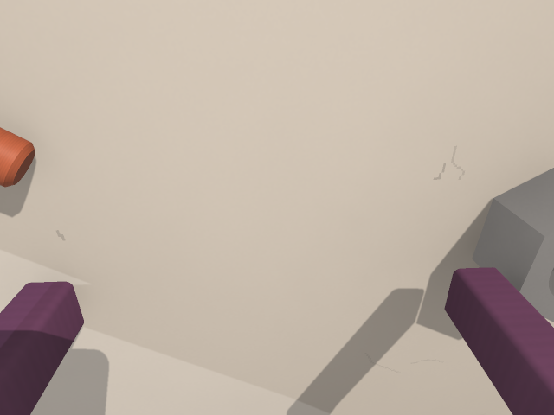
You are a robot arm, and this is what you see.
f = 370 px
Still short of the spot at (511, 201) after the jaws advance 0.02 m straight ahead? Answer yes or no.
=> No
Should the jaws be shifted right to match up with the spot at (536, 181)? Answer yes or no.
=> Yes
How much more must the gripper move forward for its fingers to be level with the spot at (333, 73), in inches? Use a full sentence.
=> In the pointing direction, the distance still to close between the jaws and the spot at (333, 73) is 0.2 in.
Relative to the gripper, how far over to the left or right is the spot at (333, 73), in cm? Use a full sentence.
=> The left/right gap between the gripper fingers and the spot at (333, 73) measures 1.3 cm right.
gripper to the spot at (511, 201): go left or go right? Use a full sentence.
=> To reach the spot at (511, 201), the hand has to go right.
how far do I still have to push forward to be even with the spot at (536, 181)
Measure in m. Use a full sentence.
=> The forward offset of the spot at (536, 181) from the gripper's fingertips along the tool axis is 0.010 m.
